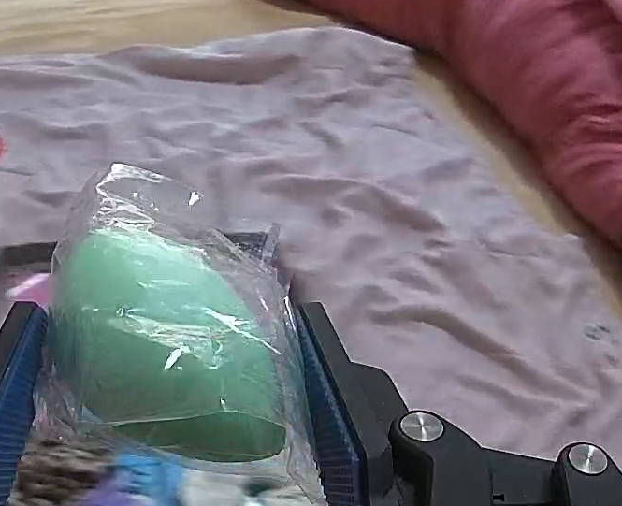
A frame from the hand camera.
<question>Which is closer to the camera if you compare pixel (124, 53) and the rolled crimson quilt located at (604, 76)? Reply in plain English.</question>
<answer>Looks like the rolled crimson quilt located at (604, 76).</answer>
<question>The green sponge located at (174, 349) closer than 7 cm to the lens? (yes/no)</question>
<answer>No</answer>
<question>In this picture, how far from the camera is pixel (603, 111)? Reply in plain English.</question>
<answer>About 57.2 cm from the camera.</answer>
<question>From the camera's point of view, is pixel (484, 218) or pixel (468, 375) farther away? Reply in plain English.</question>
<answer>I'd go with pixel (484, 218).</answer>
